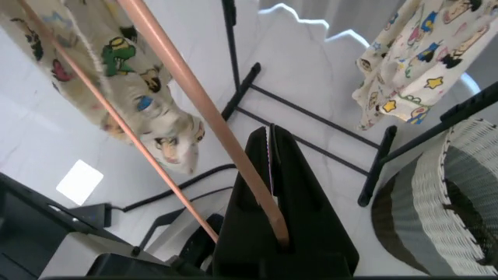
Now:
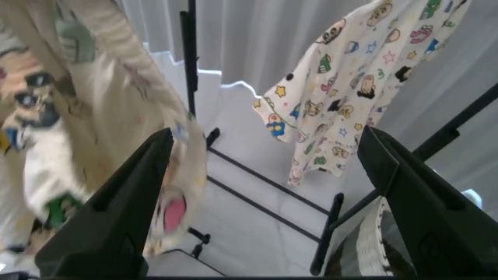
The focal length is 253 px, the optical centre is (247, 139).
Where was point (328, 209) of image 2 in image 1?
[379, 143]
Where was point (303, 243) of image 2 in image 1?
[350, 176]
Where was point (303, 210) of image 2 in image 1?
[352, 144]
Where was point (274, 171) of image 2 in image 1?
[320, 105]
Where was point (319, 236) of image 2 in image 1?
[368, 170]
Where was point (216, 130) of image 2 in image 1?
[257, 65]
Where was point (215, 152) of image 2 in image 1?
[257, 89]
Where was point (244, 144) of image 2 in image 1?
[287, 78]
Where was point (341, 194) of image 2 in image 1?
[394, 127]
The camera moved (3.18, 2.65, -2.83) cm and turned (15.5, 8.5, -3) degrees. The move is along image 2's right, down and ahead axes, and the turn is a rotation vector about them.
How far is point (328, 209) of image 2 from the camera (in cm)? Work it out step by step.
Same point in image 1: (379, 143)
Lens distortion: small
Without the rotation = (379, 143) rotated by (-15.5, -8.5, 3) degrees = (337, 217)
Disparity in x = 337 - 328 = 9 px, too small to triangulate
Depth by eye ≈ 122.8 cm
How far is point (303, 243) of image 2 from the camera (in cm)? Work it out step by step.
Same point in image 1: (350, 176)
Lens distortion: small
Without the rotation = (350, 176) rotated by (-15.5, -8.5, 3) degrees = (311, 252)
Disparity in y = 252 - 243 = 9 px, too small to triangulate
Depth by eye ≈ 111.8 cm
